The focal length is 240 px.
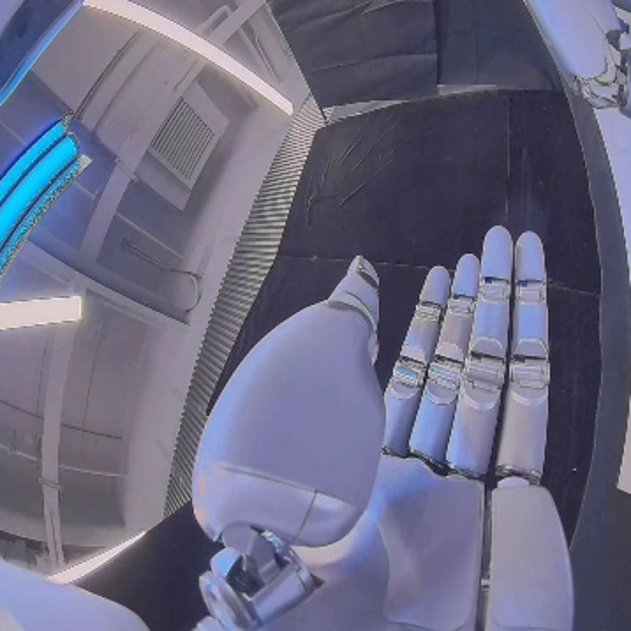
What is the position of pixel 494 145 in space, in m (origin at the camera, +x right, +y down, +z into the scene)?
(0.640, -0.519, 0.628)

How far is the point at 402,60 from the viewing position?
0.860 m

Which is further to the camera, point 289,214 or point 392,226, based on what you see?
point 289,214

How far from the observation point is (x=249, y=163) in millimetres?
1988

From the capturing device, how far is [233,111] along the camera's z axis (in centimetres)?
215.7

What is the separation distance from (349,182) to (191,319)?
141.7 cm

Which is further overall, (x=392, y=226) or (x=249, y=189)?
(x=249, y=189)

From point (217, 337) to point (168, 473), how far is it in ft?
2.765

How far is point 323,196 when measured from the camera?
44.74 inches

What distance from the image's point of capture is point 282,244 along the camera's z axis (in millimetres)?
1245

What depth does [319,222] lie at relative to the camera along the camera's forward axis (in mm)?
1101

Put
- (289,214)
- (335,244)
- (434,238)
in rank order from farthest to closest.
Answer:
(289,214) > (335,244) > (434,238)

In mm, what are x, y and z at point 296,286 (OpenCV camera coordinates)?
(-85, -106, 1081)

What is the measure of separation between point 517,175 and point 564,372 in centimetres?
54.1

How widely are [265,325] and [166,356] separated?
1096mm

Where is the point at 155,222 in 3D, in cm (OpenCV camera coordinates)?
(-145.9, -65.0, 187.3)

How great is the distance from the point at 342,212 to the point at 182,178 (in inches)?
70.43

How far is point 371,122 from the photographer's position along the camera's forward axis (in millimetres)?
1083

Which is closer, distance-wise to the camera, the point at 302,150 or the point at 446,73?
the point at 446,73

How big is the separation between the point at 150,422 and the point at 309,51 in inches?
89.19

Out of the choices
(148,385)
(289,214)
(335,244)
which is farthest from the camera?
(148,385)

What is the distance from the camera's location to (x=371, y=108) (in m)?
1.127

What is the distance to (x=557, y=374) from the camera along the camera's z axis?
392 mm
